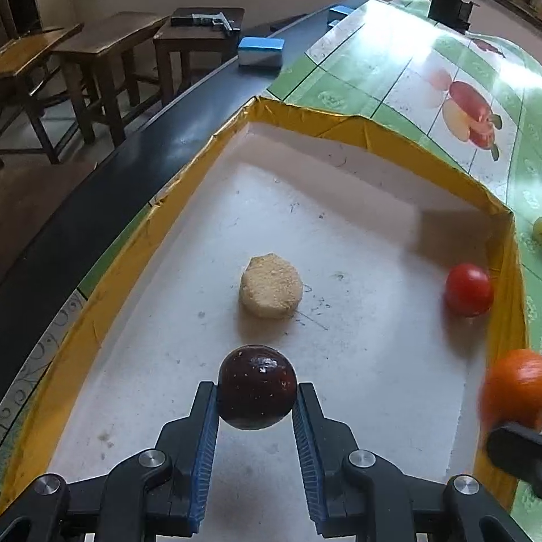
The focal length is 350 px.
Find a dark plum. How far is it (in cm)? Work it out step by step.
Location: (257, 386)
Endpoints: (257, 345), (257, 429)
Apparent span = 429 − 345 = 84 px
Actual span ≈ 2.9 cm
Depth = focal length × actual span ÷ apparent span = 350 × 2.9 ÷ 84 = 12.1 cm
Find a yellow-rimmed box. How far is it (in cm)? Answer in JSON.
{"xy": [122, 259], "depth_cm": 13.2}
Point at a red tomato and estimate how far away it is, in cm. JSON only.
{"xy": [469, 288], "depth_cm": 17.1}
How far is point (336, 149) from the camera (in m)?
0.20
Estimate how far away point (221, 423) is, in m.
0.15
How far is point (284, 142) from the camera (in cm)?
21.2
